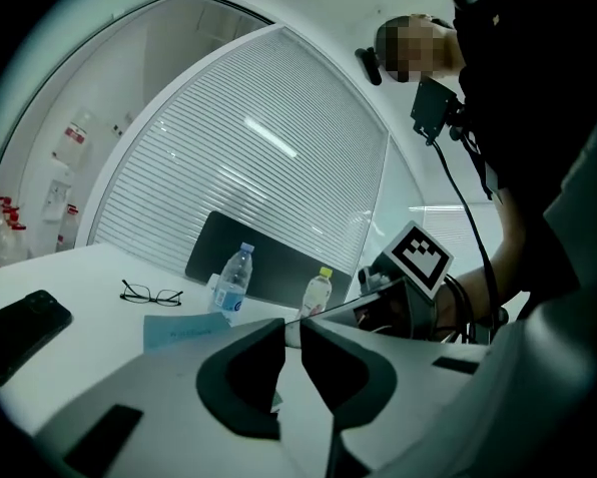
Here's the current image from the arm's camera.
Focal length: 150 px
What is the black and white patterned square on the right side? It looks like a fiducial marker, a printed tag that cameras can track.
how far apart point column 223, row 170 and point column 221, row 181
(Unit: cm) ~4.3 cm
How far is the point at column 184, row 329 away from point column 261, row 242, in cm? ~37.6 cm
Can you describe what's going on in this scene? A wide-angle view from a gripper looks across a white table holding several everyday items, including drink bottles and a phone. On the right, a person in dark clothing with a blurred face is near some cabled equipment. Behind the table is a large panel of closed horizontal blinds in a bright white room.
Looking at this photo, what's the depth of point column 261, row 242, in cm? ~53.8 cm
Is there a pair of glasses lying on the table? Yes, a pair of glasses is lying on the white table.
